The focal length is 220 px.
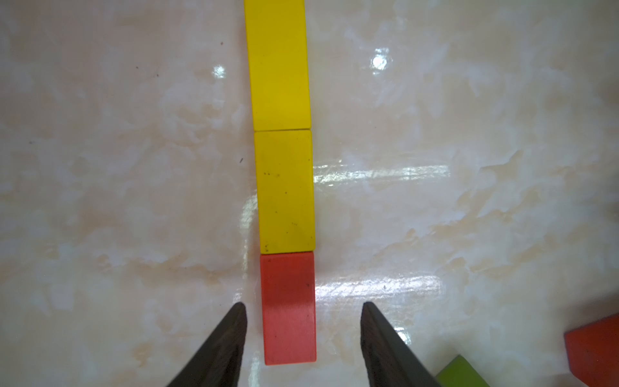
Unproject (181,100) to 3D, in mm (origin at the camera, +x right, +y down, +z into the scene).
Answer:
(-69, -46, 120)

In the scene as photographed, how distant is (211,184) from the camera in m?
0.124

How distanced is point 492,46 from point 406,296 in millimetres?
149

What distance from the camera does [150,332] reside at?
0.129 m

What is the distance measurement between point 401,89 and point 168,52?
0.132m

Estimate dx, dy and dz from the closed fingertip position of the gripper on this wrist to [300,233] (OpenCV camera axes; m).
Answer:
(-0.003, -0.029, 0.020)

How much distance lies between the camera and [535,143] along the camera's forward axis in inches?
5.22

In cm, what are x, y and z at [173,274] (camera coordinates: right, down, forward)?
(-7.8, 4.7, 12.7)

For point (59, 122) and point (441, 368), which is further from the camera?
point (441, 368)

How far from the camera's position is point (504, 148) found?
13.2 cm

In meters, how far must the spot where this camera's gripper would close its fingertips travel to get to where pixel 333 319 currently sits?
0.052

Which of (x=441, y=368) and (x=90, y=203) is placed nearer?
(x=90, y=203)

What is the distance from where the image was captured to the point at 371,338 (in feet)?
0.270

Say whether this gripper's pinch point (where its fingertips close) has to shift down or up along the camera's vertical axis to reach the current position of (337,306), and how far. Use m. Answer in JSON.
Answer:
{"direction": "down", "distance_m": 0.018}

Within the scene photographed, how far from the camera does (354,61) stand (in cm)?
12.4

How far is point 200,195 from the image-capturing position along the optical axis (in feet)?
0.408

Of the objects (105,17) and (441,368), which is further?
(441,368)

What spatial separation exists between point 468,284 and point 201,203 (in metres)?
0.173

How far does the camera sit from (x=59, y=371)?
0.420ft

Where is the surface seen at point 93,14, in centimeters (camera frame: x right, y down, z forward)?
(-11.3, -8.8, 11.5)

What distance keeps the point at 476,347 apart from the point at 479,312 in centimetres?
2.3

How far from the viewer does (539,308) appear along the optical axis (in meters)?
0.142

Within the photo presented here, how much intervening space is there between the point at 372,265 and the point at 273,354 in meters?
0.074

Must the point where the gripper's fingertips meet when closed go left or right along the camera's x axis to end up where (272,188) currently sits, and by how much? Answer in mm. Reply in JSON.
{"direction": "left", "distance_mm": 17}
